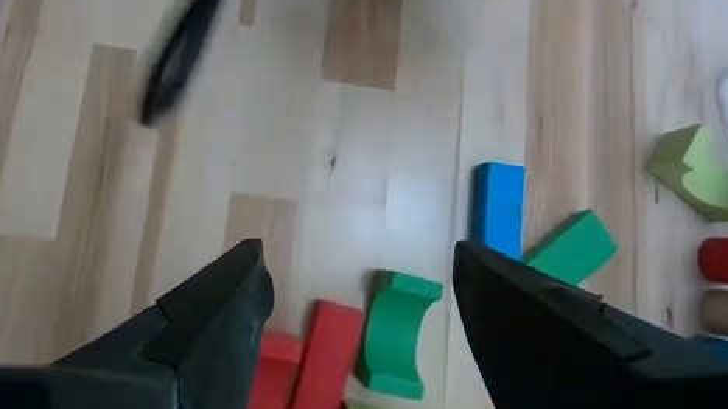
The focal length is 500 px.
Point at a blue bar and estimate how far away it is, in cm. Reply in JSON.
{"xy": [495, 210], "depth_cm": 28.8}
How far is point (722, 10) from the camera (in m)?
0.35
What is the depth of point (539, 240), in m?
0.30
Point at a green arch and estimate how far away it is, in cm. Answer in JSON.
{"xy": [394, 336], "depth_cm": 26.2}
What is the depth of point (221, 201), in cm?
27.8
